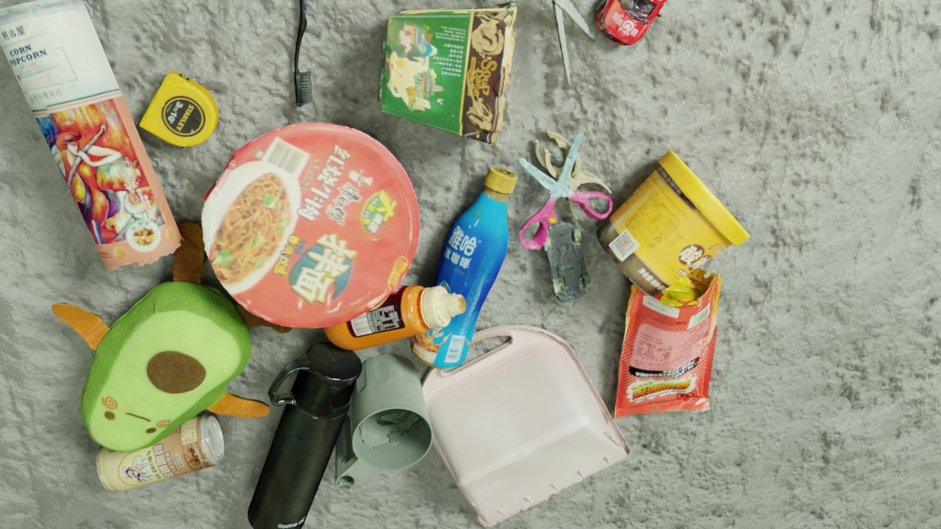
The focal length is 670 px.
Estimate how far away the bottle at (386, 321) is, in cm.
67.7
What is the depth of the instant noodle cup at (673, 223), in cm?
69.8
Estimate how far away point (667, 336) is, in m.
0.77
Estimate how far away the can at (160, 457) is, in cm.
73.0
